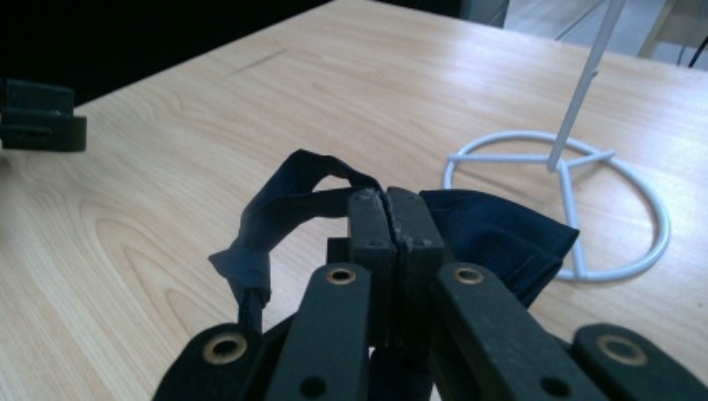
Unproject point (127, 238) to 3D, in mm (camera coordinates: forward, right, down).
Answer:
(232, -145, 24)

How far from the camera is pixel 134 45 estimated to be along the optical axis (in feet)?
2.461

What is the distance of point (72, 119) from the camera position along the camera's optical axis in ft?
0.725

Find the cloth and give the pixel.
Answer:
[501, 239]

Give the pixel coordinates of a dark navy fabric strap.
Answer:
(276, 208)

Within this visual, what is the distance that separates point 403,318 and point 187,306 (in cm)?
15.6

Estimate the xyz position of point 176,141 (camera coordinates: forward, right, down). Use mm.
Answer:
(307, -150, -50)

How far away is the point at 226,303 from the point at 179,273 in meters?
0.039

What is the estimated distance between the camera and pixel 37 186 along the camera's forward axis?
0.898ft

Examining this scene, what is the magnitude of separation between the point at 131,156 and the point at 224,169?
8.5 cm

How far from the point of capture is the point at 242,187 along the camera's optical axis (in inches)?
10.29

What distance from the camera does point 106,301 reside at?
0.200m

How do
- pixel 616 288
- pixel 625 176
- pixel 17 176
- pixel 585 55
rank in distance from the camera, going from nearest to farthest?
1. pixel 616 288
2. pixel 625 176
3. pixel 17 176
4. pixel 585 55

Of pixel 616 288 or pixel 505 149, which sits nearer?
pixel 616 288

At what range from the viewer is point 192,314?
7.57 inches

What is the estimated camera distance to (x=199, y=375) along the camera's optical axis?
0.051 metres

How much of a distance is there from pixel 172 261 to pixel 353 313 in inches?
7.56

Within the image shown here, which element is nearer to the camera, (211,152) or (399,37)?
(211,152)

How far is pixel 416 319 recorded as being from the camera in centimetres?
8.1
